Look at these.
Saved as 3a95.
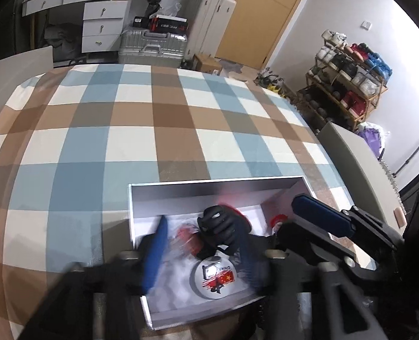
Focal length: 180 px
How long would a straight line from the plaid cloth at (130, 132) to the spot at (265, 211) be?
20.4 cm
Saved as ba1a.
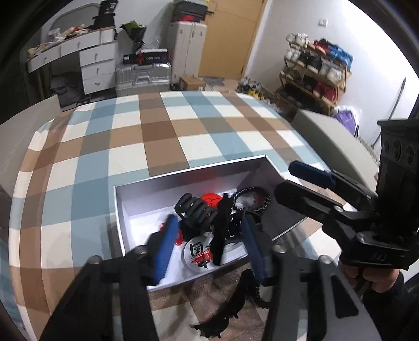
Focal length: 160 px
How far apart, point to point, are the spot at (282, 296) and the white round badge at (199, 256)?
12.5 cm
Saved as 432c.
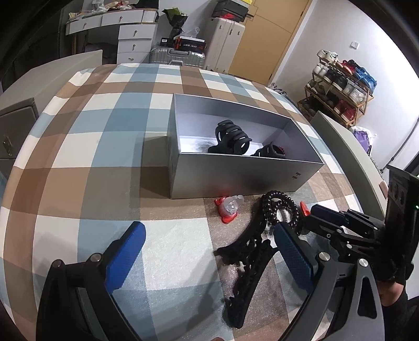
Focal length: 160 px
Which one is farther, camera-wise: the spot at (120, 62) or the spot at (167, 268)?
the spot at (120, 62)
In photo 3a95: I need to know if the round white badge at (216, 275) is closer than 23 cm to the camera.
yep
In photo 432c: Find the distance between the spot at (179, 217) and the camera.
14.6 cm
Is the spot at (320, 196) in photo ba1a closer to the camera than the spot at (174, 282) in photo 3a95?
yep
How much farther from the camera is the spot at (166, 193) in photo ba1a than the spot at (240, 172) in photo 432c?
2.8 cm
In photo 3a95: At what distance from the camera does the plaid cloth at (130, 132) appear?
22.7 cm
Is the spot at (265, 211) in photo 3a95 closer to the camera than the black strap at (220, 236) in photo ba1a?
nope
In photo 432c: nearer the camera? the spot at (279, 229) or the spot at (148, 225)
the spot at (279, 229)
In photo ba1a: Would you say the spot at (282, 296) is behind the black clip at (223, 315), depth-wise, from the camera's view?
nope
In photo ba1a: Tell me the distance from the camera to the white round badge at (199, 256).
15.7 cm
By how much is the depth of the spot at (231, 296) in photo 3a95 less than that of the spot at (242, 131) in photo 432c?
4.7 cm
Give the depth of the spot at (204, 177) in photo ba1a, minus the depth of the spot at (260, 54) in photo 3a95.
-175.6 cm
